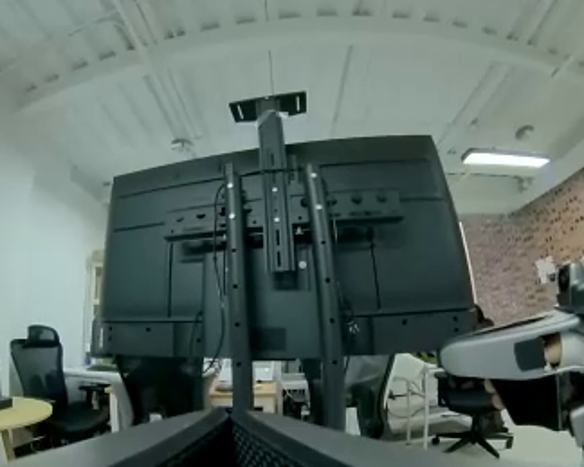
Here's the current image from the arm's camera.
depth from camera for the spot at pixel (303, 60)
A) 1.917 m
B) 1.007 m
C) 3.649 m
A
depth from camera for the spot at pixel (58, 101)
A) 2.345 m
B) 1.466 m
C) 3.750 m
B
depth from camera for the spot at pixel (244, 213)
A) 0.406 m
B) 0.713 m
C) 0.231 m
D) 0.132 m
B
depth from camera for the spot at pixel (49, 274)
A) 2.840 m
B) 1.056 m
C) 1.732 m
C
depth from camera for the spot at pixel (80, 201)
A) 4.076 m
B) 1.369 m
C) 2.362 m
C
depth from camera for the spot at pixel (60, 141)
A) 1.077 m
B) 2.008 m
B
